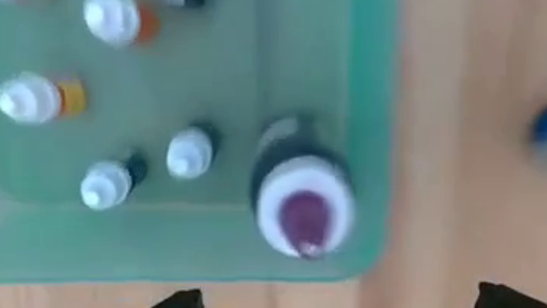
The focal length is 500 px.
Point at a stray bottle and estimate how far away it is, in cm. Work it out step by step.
Position in the image: (37, 99)
Opposite edges: (41, 76), (41, 123)
Size in pixels = 123 − 76 = 47 px
Real size ≈ 1.8 cm
Distance = focal length × real size ÷ size in pixels = 500 × 1.8 ÷ 47 = 19.1 cm
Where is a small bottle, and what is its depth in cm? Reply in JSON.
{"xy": [120, 16], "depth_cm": 18.1}
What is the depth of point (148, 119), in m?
0.230
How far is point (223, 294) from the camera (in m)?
0.263
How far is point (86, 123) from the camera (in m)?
0.230
